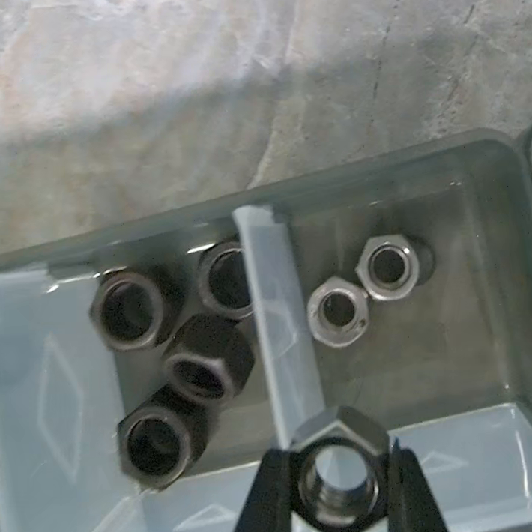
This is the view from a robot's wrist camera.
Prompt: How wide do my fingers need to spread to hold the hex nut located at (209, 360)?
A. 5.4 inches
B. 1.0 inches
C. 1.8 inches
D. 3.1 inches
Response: B

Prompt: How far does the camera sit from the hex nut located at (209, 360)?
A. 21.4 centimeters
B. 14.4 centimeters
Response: B

